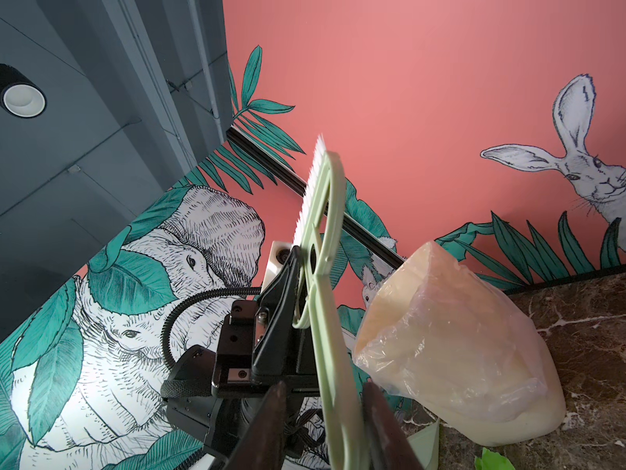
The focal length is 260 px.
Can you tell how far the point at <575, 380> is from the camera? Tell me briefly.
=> The point at <575, 380> sits about 37.7 cm away.
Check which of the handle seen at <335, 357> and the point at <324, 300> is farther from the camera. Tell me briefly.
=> The point at <324, 300> is the farther one.
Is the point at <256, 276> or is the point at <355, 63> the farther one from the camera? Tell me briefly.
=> The more distant is the point at <256, 276>.
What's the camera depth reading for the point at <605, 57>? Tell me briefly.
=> Roughly 31.2 cm.
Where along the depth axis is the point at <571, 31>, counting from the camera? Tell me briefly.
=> 31.8 cm.
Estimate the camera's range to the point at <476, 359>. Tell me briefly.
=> Its depth is about 33.0 cm.
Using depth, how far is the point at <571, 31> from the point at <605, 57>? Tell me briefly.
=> About 5.0 cm.
